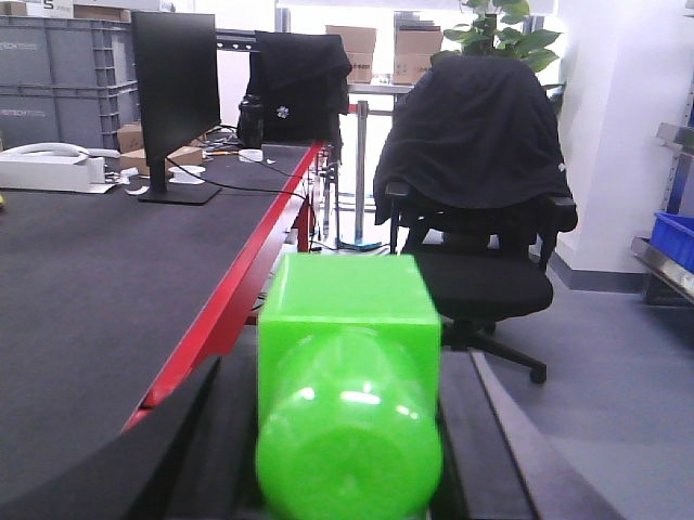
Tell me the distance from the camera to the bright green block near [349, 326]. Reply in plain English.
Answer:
The z-distance from the camera to the bright green block near [349, 326] is 0.09 m.
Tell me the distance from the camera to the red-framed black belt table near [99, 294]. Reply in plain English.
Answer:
The z-distance from the camera to the red-framed black belt table near [99, 294] is 0.88 m.
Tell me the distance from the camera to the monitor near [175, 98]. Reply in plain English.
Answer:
The z-distance from the camera to the monitor near [175, 98] is 1.28 m.
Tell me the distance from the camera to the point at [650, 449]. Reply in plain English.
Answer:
The z-distance from the camera to the point at [650, 449] is 1.65 m.
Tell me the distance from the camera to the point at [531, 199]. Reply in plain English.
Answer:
The z-distance from the camera to the point at [531, 199] is 1.89 m.
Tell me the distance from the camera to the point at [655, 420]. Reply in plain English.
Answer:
The z-distance from the camera to the point at [655, 420] is 1.77 m.
